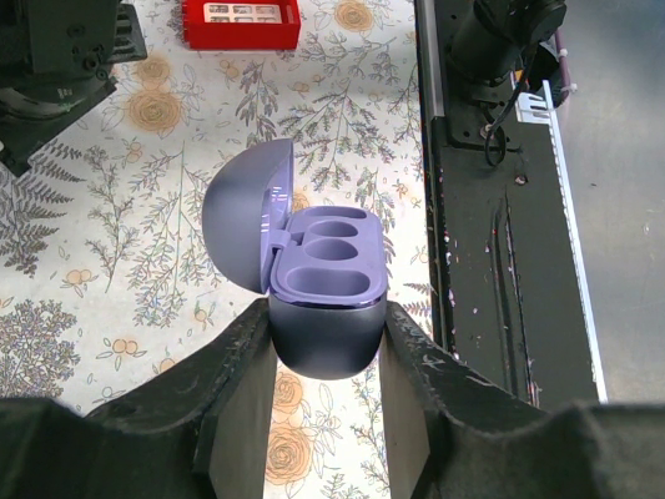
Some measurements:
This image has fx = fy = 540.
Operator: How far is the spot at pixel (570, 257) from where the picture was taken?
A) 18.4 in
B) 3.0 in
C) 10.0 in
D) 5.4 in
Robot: A)
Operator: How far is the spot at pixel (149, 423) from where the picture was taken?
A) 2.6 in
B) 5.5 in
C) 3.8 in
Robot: A)
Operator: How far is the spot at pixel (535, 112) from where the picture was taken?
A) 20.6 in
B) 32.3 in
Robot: A)
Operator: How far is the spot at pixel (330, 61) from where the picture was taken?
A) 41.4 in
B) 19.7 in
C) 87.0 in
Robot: B)
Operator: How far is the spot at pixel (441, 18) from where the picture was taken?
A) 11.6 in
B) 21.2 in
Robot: B)
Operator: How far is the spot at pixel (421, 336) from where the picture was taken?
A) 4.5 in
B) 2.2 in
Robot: A)
